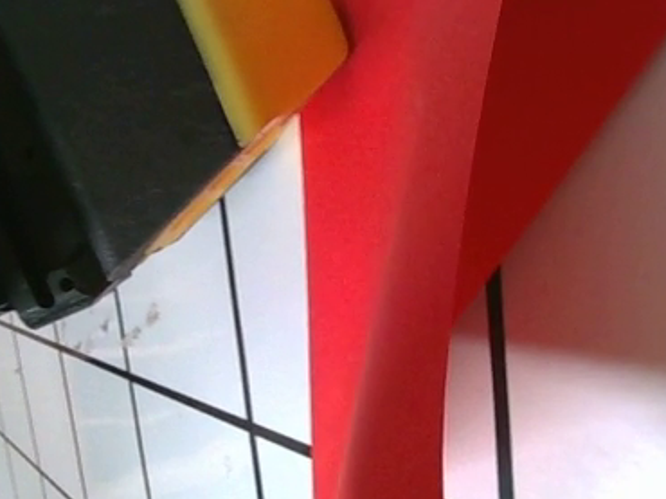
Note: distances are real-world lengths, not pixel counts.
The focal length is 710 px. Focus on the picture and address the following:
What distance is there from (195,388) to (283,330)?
0.07 meters

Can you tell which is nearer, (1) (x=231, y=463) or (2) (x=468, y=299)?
(2) (x=468, y=299)

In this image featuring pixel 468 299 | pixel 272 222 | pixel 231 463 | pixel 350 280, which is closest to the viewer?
pixel 468 299

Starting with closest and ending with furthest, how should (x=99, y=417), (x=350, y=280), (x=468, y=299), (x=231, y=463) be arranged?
(x=468, y=299), (x=350, y=280), (x=231, y=463), (x=99, y=417)

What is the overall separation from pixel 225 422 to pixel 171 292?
0.165 feet

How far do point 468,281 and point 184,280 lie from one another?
0.13 meters

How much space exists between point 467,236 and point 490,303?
16mm

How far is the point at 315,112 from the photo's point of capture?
0.17 metres

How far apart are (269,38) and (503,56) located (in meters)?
0.04

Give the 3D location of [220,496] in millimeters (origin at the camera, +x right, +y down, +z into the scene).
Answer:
(-40, 88, 246)

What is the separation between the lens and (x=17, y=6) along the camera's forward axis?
127mm

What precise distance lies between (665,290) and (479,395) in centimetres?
4.5

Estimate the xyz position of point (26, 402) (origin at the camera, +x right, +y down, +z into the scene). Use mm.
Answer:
(-207, 103, 465)

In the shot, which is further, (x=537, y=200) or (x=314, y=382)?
(x=314, y=382)

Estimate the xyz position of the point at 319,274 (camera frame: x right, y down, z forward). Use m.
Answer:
(-0.003, 0.006, 0.175)

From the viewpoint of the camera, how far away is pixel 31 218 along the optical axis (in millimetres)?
135

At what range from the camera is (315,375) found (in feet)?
0.60

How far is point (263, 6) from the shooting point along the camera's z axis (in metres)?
0.14

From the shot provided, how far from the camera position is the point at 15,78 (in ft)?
0.43

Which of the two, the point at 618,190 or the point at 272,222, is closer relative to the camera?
the point at 618,190

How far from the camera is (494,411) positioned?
0.14m

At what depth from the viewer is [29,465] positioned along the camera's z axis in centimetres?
49.5

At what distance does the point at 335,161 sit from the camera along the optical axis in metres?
0.17
